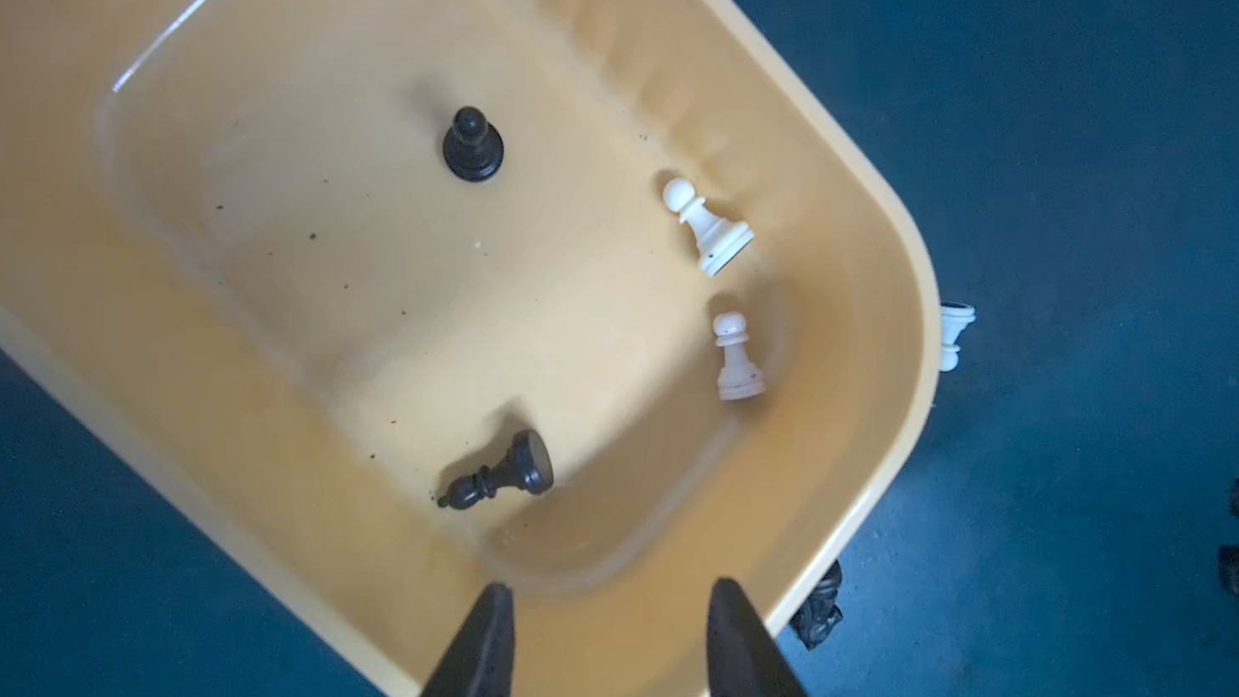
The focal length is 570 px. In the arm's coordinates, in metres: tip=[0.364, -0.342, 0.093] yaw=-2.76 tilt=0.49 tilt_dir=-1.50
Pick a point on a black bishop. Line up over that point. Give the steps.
Black bishop: at (499, 476)
Where the gripper would land: (564, 471)
Offset right in the image ~ -0.021 m
Offset up in the image ~ 0.001 m
Image right, in the arm's axes = (cos(yaw), sin(yaw)) = (cos(-2.76), sin(-2.76)) = (-0.928, -0.372)
Image up, in the arm's axes = (-sin(yaw), cos(yaw)) = (0.372, -0.928)
Move = offset right * image right + offset up * image up = -0.021 * (-0.928, -0.372) + 0.001 * (0.372, -0.928) = (0.020, 0.007) m
Goal = tip + move = (0.364, -0.342) + (0.020, 0.007) = (0.384, -0.335) m
Distance to move = sqrt(0.020**2 + 0.007**2) = 0.021 m
Lined up before moving (within 0.02 m)? 0.021 >= 0.02, so no
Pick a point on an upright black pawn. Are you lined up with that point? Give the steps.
Upright black pawn: at (472, 146)
Where the gripper would land: (564, 471)
Offset right in the image ~ -0.028 m
Offset up in the image ~ 0.095 m
Image right, in the arm's axes = (cos(yaw), sin(yaw)) = (cos(-2.76), sin(-2.76)) = (-0.928, -0.372)
Image up, in the arm's axes = (-sin(yaw), cos(yaw)) = (0.372, -0.928)
Move = offset right * image right + offset up * image up = -0.028 * (-0.928, -0.372) + 0.095 * (0.372, -0.928) = (0.061, -0.078) m
Goal = tip + move = (0.364, -0.342) + (0.061, -0.078) = (0.425, -0.420) m
Distance to move = sqrt(0.061**2 + (-0.078)**2) = 0.099 m
Lined up (within 0.02 m)? 0.099 >= 0.02, so no
